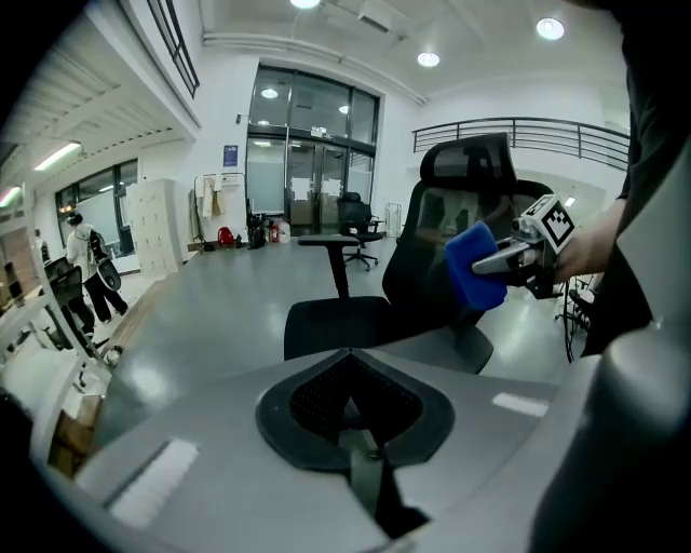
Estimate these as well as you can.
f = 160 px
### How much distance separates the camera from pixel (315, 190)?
Relative to the camera, pixel (315, 190) sits at a depth of 3904 mm.

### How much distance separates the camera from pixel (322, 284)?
Relative to the camera, pixel (322, 284) sits at a depth of 2003 mm.

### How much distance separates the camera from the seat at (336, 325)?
Relative to the camera, the seat at (336, 325) sits at a depth of 590 mm.

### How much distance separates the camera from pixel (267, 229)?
Relative to the camera, pixel (267, 229) sits at a depth of 3417 mm.

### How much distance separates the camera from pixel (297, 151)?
Relative to the camera, pixel (297, 151) sits at a depth of 3297 mm.

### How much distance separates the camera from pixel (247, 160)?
Relative to the camera, pixel (247, 160) sits at a depth of 2882 mm.

